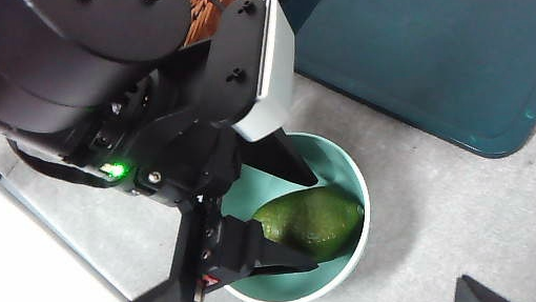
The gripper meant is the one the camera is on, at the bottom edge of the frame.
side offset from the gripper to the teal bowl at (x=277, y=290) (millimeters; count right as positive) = -27
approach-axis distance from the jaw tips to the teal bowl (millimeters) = 167
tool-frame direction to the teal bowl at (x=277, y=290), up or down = down
